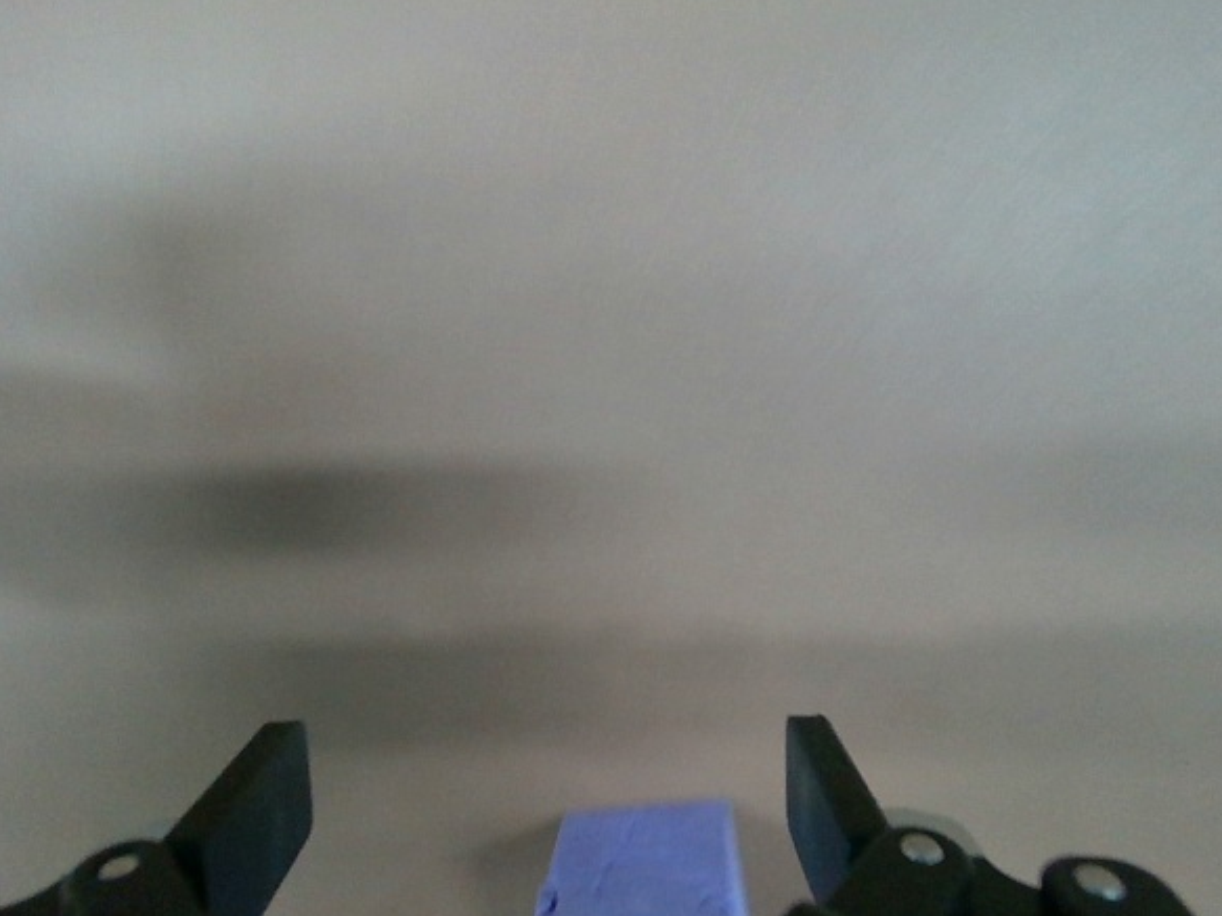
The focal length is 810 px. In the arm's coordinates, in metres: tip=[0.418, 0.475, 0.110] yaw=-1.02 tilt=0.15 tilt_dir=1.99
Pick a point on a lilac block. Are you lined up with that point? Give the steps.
Lilac block: pixel (652, 868)
Going straight down, the gripper lands at: (618, 577)
Gap right in the image ≈ 0.014 m
Gap up in the image ≈ -0.080 m
Image right, in the arm's axes = (cos(yaw), sin(yaw)) = (cos(-1.02), sin(-1.02)) = (0.523, -0.852)
Image up, in the arm's axes = (-sin(yaw), cos(yaw)) = (0.852, 0.523)
Move = gap right · image right + gap up · image up = 0.014 · (0.523, -0.852) + (-0.080) · (0.852, 0.523) = (-0.061, -0.054) m
New position = tip + move = (0.418, 0.475) + (-0.061, -0.054) = (0.357, 0.421) m
Distance to move = √((-0.061)² + (-0.054)²) = 0.081 m
Lined up (within 0.02 m)? 0.081 ≥ 0.02, so no
